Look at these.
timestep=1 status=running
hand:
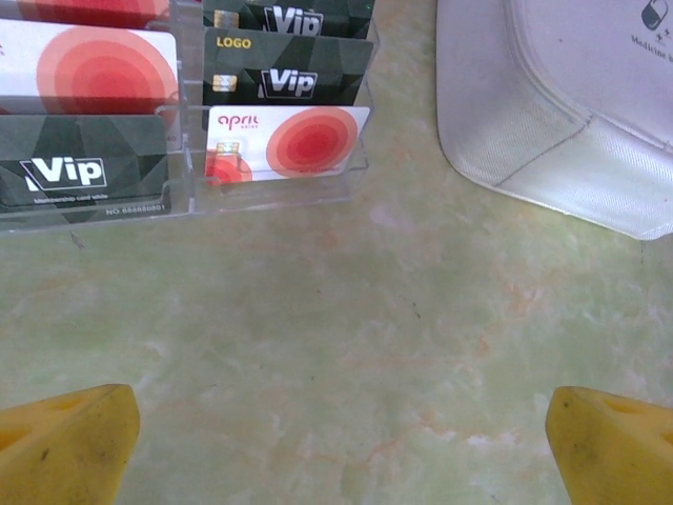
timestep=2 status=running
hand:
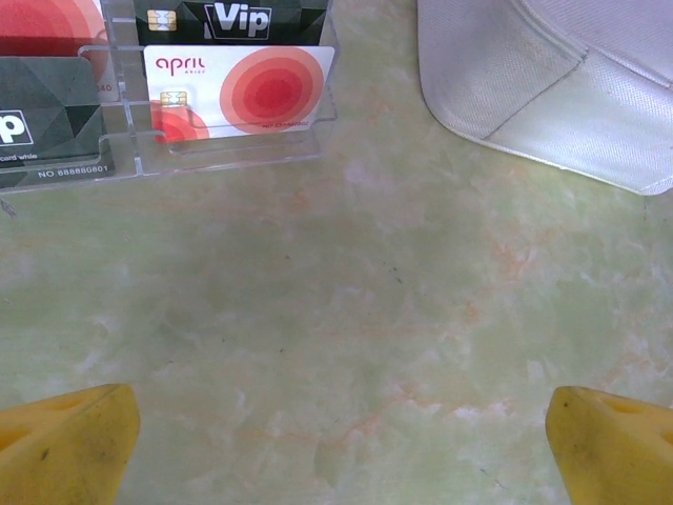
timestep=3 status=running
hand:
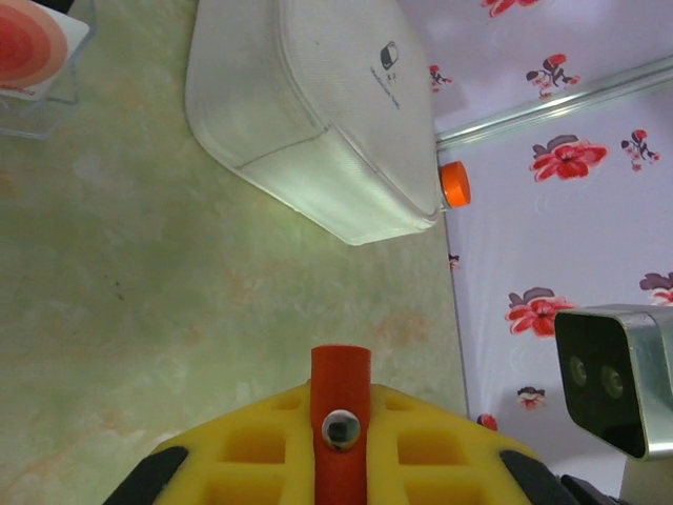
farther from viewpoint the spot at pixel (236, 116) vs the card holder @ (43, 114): spot at pixel (236, 116)
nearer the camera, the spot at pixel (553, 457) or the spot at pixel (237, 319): spot at pixel (237, 319)
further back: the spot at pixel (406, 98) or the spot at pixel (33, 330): spot at pixel (406, 98)
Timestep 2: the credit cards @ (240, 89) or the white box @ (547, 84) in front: credit cards
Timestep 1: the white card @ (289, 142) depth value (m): 0.224
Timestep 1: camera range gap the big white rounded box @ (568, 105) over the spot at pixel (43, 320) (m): 0.054
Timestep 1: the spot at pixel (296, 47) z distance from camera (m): 0.197
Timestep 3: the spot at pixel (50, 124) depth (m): 0.201
